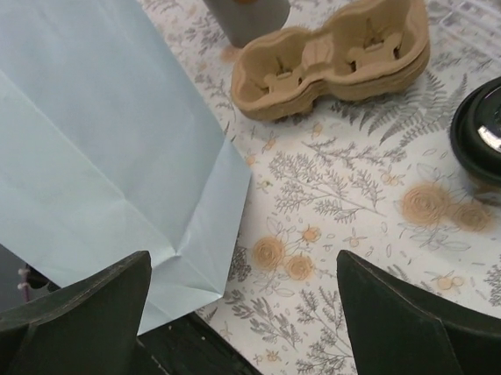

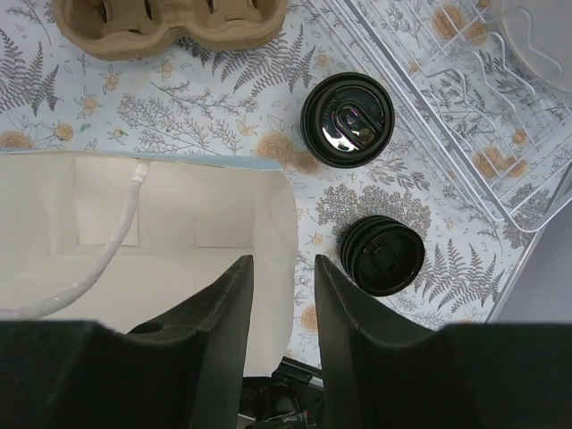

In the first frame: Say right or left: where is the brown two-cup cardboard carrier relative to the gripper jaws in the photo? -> right
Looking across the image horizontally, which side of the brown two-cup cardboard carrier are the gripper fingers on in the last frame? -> right
